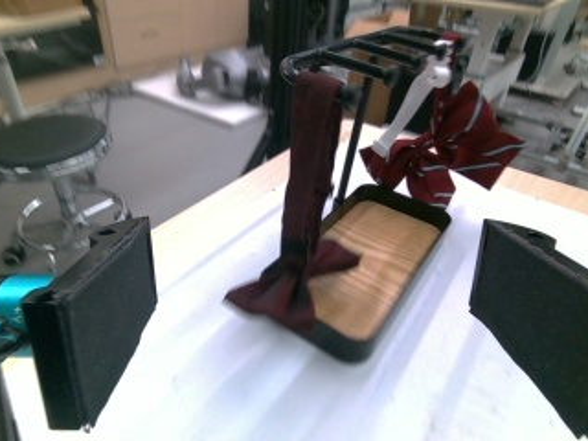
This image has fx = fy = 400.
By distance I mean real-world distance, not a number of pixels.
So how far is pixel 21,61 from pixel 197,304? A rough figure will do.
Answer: 2426 mm.
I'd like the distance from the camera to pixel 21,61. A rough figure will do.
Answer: 2071 mm.
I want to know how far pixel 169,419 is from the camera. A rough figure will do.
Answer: 245 mm.
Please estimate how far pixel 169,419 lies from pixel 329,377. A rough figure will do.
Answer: 109 mm.
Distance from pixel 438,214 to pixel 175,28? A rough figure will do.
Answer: 2883 mm.
